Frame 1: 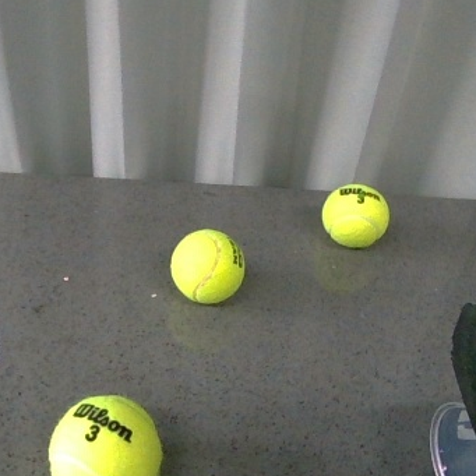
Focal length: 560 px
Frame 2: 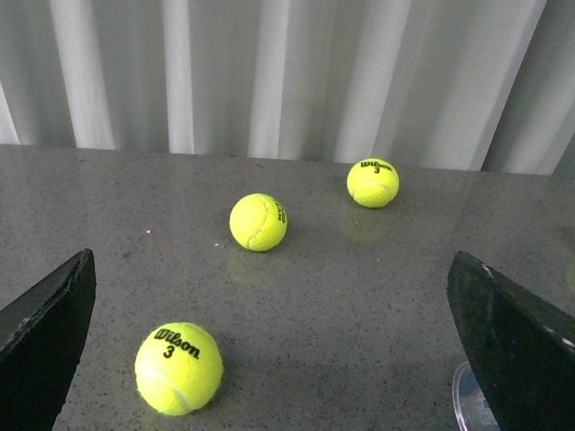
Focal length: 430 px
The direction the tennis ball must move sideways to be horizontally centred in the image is right.
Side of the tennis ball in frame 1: left.
